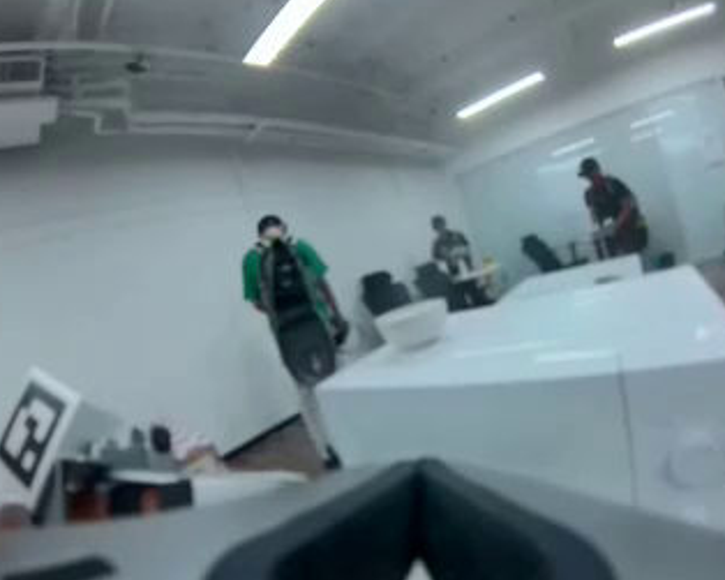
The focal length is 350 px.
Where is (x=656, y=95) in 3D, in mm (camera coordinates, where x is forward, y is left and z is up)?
(3212, -3758, 2606)

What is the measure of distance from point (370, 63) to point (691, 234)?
4.77m

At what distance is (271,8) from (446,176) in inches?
159.27

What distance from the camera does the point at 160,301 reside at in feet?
8.87

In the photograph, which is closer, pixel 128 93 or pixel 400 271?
pixel 128 93

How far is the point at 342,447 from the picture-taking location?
0.43 metres

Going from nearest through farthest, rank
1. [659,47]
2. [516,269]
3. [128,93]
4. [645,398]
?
[645,398], [128,93], [659,47], [516,269]

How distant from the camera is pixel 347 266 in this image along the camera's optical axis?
13.114ft

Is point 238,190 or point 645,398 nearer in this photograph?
point 645,398

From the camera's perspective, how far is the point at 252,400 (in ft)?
9.90

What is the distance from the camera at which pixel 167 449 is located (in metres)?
0.21

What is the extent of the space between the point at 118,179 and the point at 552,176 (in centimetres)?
531.8

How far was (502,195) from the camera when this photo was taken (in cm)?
523.0

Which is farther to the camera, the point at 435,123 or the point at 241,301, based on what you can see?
the point at 435,123

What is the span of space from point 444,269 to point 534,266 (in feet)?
6.67

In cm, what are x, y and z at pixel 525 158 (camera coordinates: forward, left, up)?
(482.5, -248.6, 207.8)

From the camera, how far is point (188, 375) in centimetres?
271.8

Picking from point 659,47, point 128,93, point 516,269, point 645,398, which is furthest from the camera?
point 516,269

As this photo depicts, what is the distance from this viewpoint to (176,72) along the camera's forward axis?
256.1cm

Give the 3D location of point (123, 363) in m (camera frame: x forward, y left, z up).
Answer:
(2.427, 1.833, -0.551)

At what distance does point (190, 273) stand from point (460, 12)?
156.67 inches

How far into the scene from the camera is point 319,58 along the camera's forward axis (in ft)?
12.01

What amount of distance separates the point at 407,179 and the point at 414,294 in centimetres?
195.0
